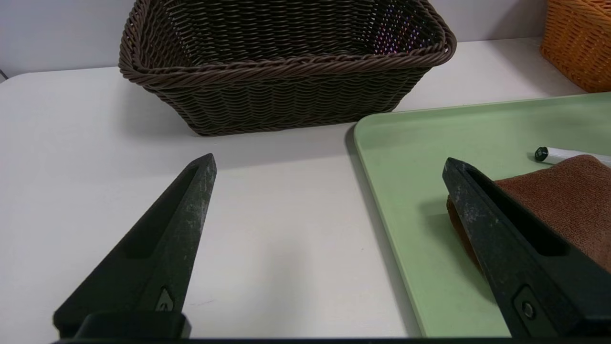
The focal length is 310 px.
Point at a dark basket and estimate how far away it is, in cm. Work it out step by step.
Position in the image: (258, 65)
Edges: (120, 67), (430, 67)
Size in the image = 430 - 120 = 310 px
Actual size ~ 26.6 cm
Distance = focal length * actual size / size in the image = 310 * 26.6 / 310 = 26.6 cm
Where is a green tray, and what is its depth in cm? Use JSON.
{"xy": [490, 135], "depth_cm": 33.9}
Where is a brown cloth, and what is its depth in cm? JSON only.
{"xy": [563, 191], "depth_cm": 21.7}
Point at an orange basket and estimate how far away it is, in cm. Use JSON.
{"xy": [575, 46], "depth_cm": 39.0}
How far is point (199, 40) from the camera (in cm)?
39.6
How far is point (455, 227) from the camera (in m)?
0.260
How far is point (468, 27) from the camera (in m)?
0.464
